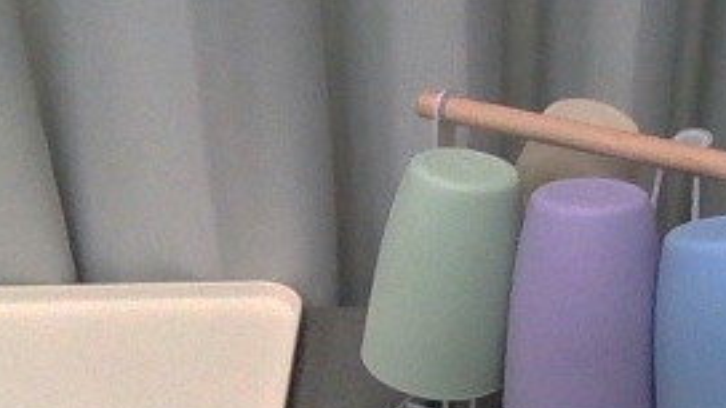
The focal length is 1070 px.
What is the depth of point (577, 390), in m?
0.475
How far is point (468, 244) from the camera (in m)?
0.484
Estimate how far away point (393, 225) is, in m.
0.508
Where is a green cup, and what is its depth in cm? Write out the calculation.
Pixel: (433, 342)
Opposite edges: (427, 399), (456, 150)
Size in the image = sqrt((456 - 427)^2 + (399 - 150)^2) = 251 px
True size ≈ 12.0 cm
Depth = focal length * true size / size in the image = 1070 * 12.0 / 251 = 51.2 cm
